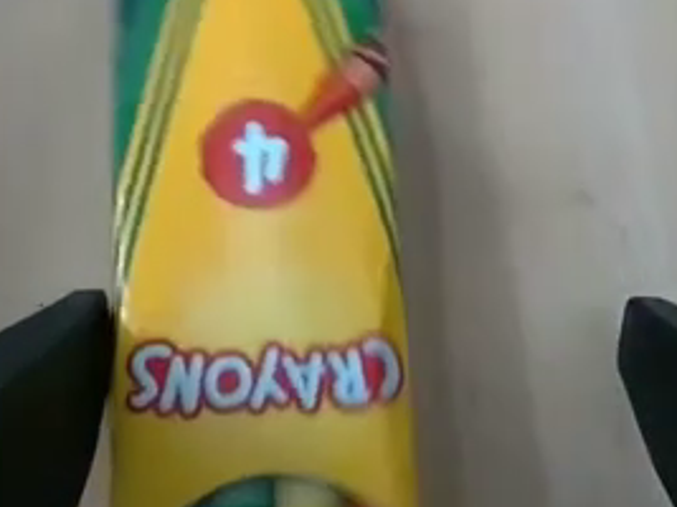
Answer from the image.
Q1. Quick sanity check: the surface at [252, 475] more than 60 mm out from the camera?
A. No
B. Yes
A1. B

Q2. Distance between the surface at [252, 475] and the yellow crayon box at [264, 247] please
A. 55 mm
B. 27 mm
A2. B

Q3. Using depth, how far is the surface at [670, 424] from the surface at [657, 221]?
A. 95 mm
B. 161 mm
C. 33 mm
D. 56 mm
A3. C

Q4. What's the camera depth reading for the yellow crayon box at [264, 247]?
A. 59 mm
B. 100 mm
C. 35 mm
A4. B

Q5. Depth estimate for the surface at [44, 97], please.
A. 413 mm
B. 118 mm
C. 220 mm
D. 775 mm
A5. B

